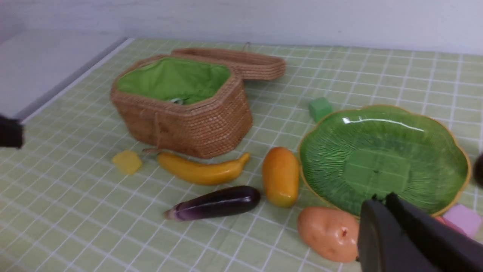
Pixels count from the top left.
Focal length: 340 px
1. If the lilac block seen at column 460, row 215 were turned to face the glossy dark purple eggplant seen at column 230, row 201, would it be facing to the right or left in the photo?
left
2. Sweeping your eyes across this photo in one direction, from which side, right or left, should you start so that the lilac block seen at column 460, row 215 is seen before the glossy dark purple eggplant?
right
